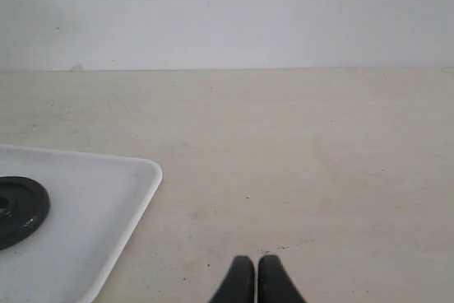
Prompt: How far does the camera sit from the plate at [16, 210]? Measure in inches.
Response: 14.0in

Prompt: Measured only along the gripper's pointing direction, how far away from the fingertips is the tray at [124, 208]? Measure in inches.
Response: 9.6in

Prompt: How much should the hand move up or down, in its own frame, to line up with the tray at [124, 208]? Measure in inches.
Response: 3.5in down

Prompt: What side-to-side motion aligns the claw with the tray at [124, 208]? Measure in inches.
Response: 4.9in left

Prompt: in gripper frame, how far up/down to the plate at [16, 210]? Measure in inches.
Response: 3.2in down

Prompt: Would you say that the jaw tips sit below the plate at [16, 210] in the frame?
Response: yes

